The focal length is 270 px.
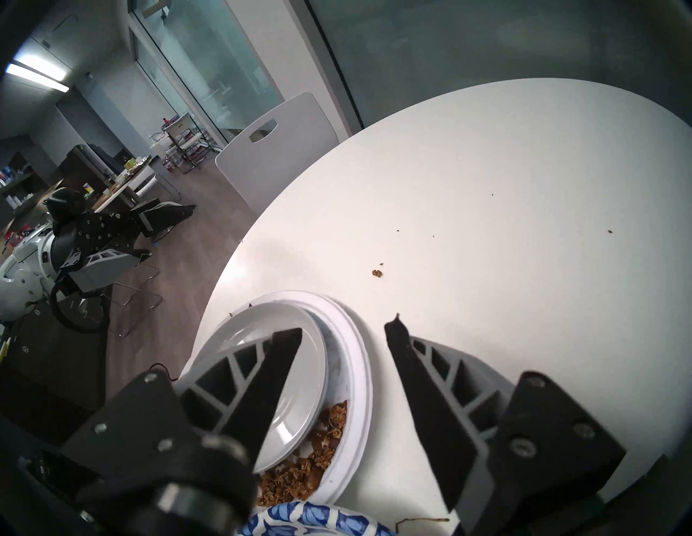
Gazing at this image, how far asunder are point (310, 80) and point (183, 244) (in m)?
2.31

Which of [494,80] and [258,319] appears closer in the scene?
[258,319]

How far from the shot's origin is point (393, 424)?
0.680 ft

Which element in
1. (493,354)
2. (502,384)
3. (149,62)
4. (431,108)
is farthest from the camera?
(149,62)

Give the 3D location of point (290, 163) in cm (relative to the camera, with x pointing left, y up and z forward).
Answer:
(20.1, 38.4, 100.6)

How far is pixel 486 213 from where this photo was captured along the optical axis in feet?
0.99

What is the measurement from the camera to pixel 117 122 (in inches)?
158.85

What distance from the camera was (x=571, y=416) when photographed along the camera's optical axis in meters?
0.05

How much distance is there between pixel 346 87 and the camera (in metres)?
1.05

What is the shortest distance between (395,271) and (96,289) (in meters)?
0.31

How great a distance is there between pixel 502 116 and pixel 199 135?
4950mm

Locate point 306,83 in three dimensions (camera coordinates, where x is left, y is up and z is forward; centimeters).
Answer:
(15.8, 80.1, 110.4)

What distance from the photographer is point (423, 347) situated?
3.84 inches

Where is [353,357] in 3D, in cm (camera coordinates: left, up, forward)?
(-1.0, -8.8, 24.0)

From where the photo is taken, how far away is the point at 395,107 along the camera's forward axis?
0.97 metres

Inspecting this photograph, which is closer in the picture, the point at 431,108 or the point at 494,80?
the point at 431,108

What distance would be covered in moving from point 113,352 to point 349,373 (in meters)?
2.77

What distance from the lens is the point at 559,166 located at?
11.60 inches

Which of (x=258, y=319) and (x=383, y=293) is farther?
(x=258, y=319)

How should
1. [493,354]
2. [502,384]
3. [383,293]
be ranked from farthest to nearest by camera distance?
[383,293] > [493,354] > [502,384]

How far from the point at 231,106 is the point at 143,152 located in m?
3.25

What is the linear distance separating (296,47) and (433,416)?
1.28 m

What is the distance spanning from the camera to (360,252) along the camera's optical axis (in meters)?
0.35
